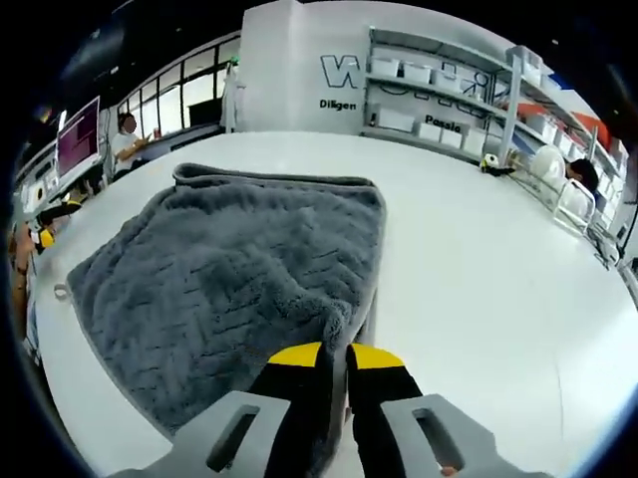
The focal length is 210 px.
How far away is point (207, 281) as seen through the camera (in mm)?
148

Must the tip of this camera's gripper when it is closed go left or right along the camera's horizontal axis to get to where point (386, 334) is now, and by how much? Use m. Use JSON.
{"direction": "right", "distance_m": 0.029}

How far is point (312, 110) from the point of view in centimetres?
222.6

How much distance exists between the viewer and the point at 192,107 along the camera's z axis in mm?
2682

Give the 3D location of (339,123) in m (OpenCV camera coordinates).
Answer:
(0.109, -1.530, 2.288)

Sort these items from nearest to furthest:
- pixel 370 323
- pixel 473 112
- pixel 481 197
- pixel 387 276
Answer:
pixel 370 323
pixel 387 276
pixel 481 197
pixel 473 112

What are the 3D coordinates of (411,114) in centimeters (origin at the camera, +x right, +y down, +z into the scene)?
(95.6, -158.6, 200.3)

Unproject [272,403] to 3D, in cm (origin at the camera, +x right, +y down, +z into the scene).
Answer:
(-2.0, 5.3, 5.5)

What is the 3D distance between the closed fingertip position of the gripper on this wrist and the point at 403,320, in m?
0.050

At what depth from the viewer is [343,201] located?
25.9cm

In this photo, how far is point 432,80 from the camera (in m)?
1.425

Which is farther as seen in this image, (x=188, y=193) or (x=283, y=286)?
(x=188, y=193)

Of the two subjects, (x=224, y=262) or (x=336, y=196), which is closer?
(x=224, y=262)

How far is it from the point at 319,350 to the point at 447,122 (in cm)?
278.5

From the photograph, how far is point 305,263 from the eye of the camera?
0.579 ft

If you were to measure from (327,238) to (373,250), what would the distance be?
45 millimetres

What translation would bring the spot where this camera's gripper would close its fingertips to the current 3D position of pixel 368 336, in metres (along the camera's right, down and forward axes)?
(0.015, 0.007, 0.011)

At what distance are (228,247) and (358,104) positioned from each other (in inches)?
102.65

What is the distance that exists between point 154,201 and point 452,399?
0.419m

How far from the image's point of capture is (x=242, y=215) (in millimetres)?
234

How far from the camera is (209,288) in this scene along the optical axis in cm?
14.4

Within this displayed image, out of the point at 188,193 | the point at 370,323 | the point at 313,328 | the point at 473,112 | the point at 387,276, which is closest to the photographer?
the point at 313,328

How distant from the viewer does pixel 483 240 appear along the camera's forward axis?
0.821 feet

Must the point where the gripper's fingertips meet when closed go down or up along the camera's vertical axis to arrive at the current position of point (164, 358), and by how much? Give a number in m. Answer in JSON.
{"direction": "down", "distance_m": 0.021}

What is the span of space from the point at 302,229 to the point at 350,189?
10.1 cm

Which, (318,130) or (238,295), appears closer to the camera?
(238,295)

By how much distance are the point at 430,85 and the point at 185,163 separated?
2150 millimetres
